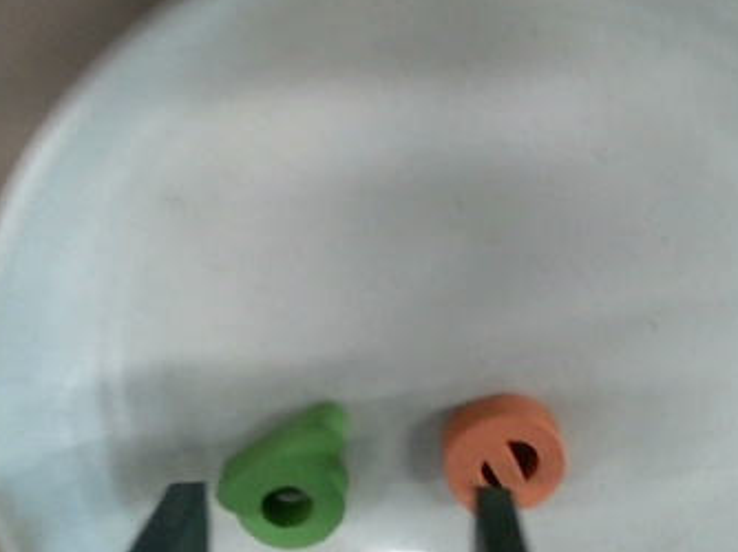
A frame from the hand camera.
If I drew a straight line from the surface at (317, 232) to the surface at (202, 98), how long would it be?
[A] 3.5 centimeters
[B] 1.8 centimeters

[A]

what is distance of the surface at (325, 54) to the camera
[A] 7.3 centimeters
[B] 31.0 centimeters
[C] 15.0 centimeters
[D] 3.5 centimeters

[C]

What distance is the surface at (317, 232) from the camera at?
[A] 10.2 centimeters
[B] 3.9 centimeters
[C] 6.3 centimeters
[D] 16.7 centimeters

[D]

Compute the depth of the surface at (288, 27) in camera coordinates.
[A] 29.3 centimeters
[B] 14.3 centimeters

[B]

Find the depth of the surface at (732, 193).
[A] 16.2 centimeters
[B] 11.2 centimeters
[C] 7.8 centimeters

[A]

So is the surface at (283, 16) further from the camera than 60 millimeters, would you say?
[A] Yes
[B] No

[A]

